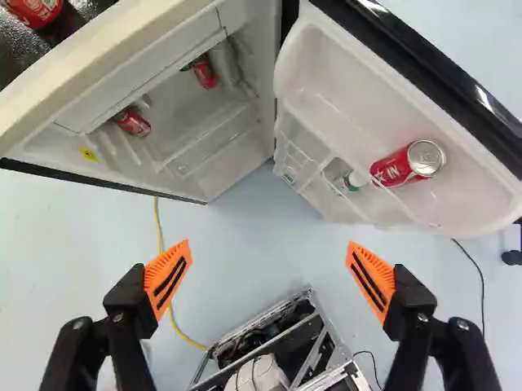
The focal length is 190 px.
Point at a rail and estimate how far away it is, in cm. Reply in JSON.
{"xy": [391, 191], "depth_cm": 33.5}
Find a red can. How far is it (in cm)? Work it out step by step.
Location: (391, 168)
Edge pixels: (399, 149), (416, 180)
Span in the image = sqrt((416 - 399)^2 + (180 - 149)^2) = 35 px
Actual span ≈ 5.0 cm
Distance from the camera = focal length * actual span / span in the image = 190 * 5.0 / 35 = 27.1 cm
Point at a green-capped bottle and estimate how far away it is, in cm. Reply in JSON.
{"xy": [353, 180], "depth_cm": 42.8}
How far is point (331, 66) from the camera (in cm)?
28.9
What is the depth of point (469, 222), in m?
0.268
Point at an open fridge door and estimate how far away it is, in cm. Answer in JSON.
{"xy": [351, 81], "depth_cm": 28.4}
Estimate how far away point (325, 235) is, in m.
0.966
